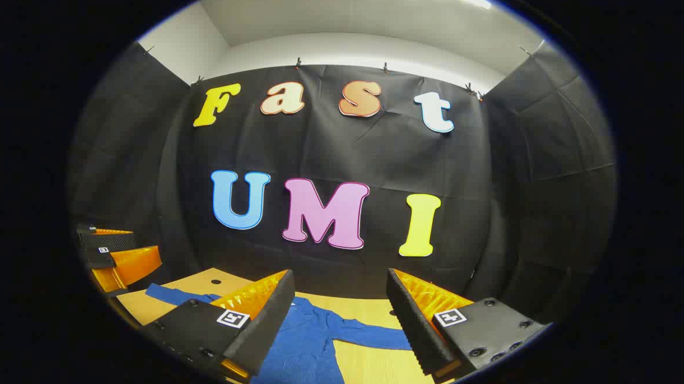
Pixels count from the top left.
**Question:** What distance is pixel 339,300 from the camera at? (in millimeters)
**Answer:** Roughly 706 millimeters from the viewpoint.

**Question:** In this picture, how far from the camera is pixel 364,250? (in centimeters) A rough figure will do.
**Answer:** It's roughly 72 centimeters from the lens.

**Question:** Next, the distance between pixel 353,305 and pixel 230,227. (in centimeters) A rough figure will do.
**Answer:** Looks like 70 centimeters.

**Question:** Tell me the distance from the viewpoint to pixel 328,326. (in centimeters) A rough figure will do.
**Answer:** Close to 48 centimeters.

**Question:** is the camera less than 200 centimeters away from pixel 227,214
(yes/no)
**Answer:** yes

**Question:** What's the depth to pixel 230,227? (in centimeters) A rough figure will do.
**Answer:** That's 76 centimeters.

